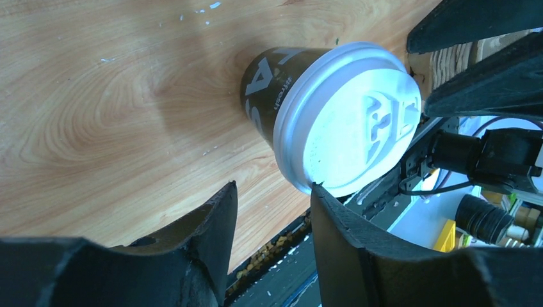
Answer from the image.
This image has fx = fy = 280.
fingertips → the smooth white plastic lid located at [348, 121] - 2.1in
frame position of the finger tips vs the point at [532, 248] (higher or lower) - higher
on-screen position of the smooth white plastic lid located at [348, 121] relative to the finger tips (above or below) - above
